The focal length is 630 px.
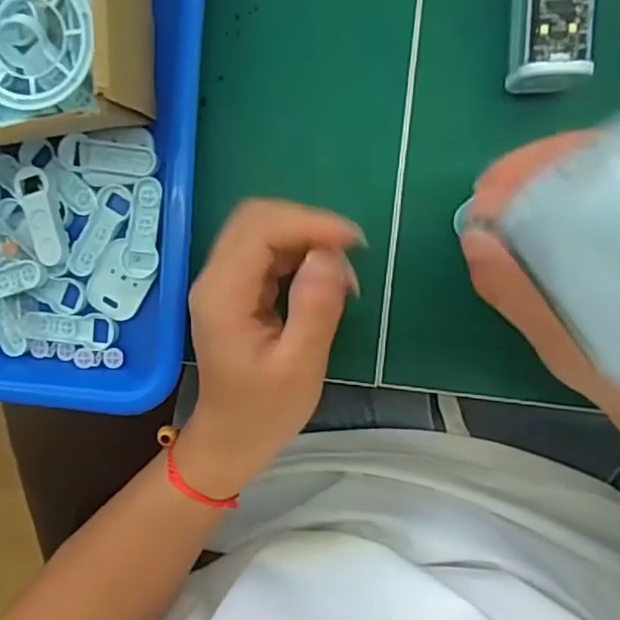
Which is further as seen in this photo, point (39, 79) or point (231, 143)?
point (231, 143)

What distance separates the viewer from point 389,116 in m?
0.312

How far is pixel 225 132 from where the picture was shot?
31.2cm

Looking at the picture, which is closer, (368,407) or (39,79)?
(39,79)

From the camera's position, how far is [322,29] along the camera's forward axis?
0.313 m

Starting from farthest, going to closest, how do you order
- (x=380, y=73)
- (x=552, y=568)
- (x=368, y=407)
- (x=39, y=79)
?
1. (x=368, y=407)
2. (x=552, y=568)
3. (x=380, y=73)
4. (x=39, y=79)

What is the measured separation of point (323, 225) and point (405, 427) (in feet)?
0.587

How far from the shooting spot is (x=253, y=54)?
31.3cm

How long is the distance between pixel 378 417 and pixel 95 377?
0.175 m

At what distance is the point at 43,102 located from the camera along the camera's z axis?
25.1cm

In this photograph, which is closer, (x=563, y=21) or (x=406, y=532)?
(x=563, y=21)

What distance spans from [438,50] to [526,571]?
0.268 metres

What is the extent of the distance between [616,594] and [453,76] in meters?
0.279

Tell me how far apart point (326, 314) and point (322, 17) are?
0.525 ft

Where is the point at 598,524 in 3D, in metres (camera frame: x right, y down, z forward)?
(0.158, 0.118, 0.371)

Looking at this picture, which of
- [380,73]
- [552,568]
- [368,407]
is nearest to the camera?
[380,73]

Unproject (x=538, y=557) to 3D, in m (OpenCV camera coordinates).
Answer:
(0.118, 0.130, 0.351)

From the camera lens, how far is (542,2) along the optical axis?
27.2 cm

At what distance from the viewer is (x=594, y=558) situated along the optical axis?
1.169ft

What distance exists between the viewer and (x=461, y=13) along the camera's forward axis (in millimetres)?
305

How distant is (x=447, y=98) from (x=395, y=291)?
0.315 ft

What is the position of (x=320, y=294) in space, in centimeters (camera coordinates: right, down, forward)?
(0.3, -0.7, 25.0)

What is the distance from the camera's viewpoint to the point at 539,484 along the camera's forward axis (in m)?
0.379
